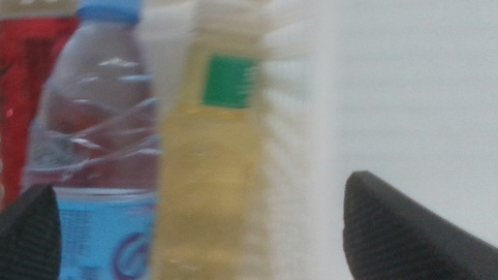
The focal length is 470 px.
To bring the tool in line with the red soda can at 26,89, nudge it left.
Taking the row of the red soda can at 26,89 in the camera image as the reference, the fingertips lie below it.
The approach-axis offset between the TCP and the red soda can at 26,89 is 14.7 cm.
